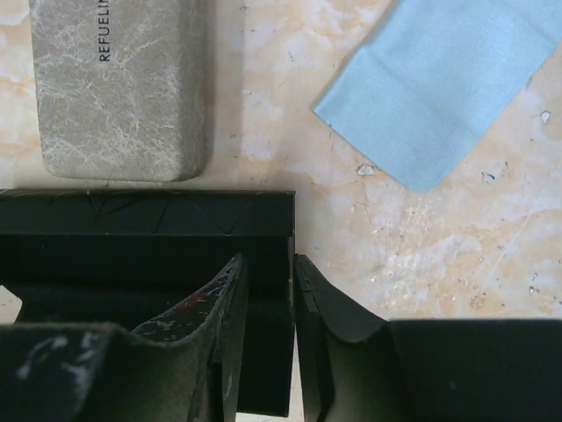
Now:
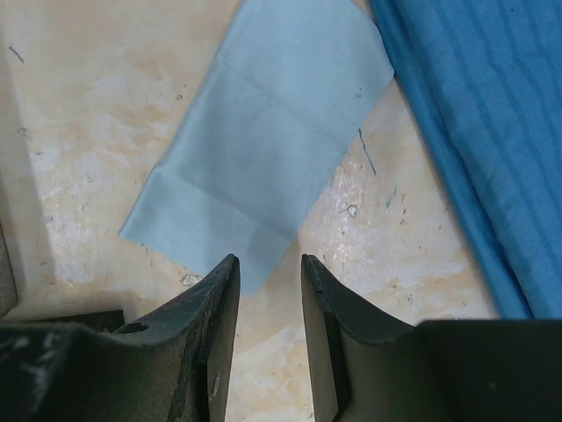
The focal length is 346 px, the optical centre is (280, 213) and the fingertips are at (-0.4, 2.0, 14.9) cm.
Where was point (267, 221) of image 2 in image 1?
[455, 117]
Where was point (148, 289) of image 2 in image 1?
[323, 175]
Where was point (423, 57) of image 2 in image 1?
out of view
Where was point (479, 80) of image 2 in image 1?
out of view
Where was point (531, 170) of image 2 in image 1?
out of view
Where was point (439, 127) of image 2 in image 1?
out of view
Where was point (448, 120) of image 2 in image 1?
out of view
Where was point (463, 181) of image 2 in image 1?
out of view
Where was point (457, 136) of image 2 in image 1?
out of view
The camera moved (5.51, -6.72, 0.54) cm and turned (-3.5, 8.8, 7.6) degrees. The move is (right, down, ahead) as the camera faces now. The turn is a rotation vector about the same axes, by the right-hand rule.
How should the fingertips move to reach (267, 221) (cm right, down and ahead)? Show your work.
In image 1: (455, 117)
Lens distortion: small
Corrected for the turn = (455, 117) rotated by (3.5, -8.8, -7.6) degrees = (381, 82)
Shift in y = 82 - 221 = -139 px
Pixels from centre = 82 - 213 = -131 px
Depth = (focal length * move down - pixels from centre * move ahead) / shift = (346 * (-6.72) - (-131) * 0.54) / (-139) = (-2325.12 - (-70.74)) / (-139) = -2254.38 / (-139) = 16.2 cm
Right of the camera = (x - centre x) * depth / focal length = (267 - 280) * 16.2 / 346 = -0.6 cm
Down from the camera = (y - centre y) * depth / focal length = (221 - 213) * 16.2 / 346 = 0.4 cm
Offset = (right, down, depth) - fingertips = (-0.6, 0.4, 16.2) - (-0.4, 2.0, 14.9) = (-0.2, -1.6, 1.3) cm
Between the fingers? no
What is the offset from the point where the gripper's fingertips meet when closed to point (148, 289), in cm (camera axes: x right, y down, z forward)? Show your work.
In image 1: (323, 175)
Lens distortion: small
Corrected for the turn = (323, 175) rotated by (3.5, -8.8, -7.6) degrees = (263, 152)
Shift in y = 152 - 289 = -137 px
Pixels from centre = 152 - 213 = -61 px
Depth = (focal length * move down - pixels from centre * move ahead) / shift = (346 * (-6.72) - (-61) * 0.54) / (-137) = (-2325.12 - (-32.94)) / (-137) = -2292.18 / (-137) = 16.7 cm
Right of the camera = (x - centre x) * depth / focal length = (148 - 280) * 16.7 / 346 = -6.4 cm
Down from the camera = (y - centre y) * depth / focal length = (289 - 213) * 16.7 / 346 = 3.7 cm
Offset = (right, down, depth) - fingertips = (-6.4, 3.7, 16.7) - (-0.4, 2.0, 14.9) = (-6.0, 1.7, 1.8) cm
Between the fingers? no
